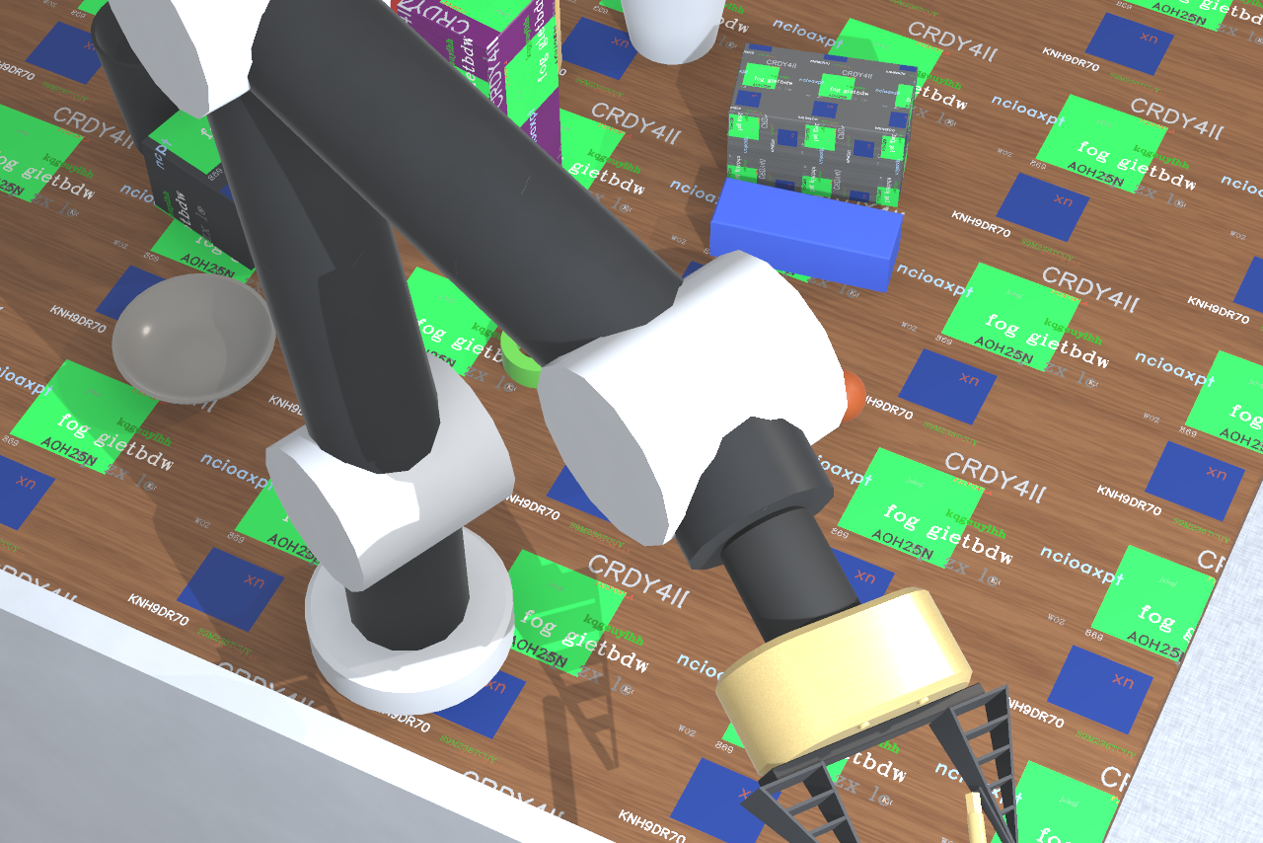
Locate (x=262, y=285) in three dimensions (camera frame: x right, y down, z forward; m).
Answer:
(-0.194, -0.071, 1.434)

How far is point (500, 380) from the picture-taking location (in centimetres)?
180.3

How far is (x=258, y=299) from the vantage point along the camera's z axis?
1.81 meters

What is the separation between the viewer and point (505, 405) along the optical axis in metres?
1.79

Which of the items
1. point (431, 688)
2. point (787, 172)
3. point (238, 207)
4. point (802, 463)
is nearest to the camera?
point (802, 463)

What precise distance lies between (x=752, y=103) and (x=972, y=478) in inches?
11.84

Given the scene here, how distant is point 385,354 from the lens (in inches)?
57.11

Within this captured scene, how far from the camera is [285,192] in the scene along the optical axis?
1362 mm

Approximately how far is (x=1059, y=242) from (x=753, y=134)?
0.22 meters

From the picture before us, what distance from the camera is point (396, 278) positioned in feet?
4.72

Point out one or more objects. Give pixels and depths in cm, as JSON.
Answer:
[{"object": "block", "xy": [807, 234], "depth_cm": 182.5}]

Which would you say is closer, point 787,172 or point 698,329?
point 698,329

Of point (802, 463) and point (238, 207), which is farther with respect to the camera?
point (238, 207)

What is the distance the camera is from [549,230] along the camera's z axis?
1239 millimetres

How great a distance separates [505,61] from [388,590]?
1.190 feet

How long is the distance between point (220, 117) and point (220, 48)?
0.08m

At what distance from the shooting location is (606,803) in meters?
1.62

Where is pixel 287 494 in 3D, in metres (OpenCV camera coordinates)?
(-0.196, 0.041, 1.552)
